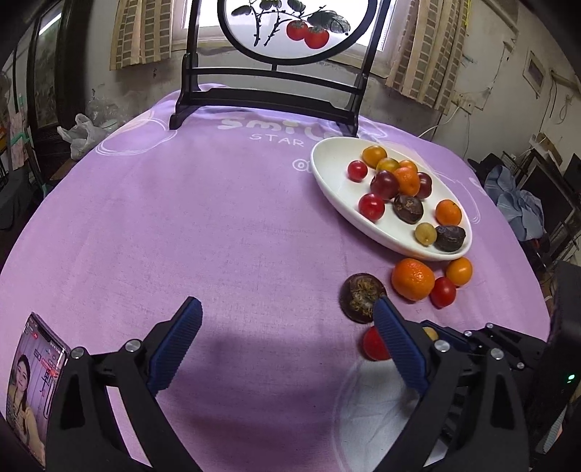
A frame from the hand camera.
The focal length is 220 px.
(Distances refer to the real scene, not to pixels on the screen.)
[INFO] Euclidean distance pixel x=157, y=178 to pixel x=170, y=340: 23 cm
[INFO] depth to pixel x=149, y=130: 31 cm
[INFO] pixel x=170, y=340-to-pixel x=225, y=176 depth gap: 18 cm
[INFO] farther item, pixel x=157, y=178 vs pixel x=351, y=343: pixel x=157, y=178
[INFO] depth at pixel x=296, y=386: 13 cm
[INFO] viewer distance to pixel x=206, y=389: 12 cm
